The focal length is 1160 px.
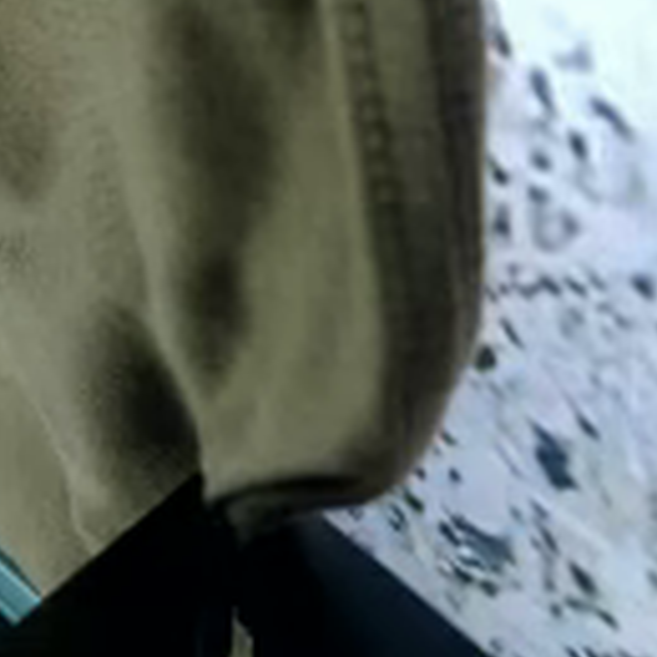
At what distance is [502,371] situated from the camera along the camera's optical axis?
0.648 ft

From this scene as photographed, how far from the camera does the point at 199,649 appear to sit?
12.9 centimetres

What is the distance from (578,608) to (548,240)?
2.92 inches

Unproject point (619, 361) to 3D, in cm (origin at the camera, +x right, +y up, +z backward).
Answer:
(4.3, -0.5, -17.8)

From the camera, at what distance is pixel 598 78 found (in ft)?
0.514

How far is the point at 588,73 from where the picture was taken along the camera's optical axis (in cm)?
15.7

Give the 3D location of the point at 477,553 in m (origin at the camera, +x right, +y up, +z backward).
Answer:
(0.029, -0.044, -0.227)

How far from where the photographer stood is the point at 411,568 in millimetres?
247

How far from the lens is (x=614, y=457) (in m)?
0.188

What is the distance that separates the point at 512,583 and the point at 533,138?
0.093 m

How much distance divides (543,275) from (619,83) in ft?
0.114

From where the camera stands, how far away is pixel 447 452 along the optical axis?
0.219m

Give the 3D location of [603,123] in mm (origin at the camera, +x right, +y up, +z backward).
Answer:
(36, 27, -160)

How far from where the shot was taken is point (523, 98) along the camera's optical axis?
0.166 metres

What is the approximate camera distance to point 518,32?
0.161m

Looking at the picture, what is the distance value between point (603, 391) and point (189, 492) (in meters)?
0.070
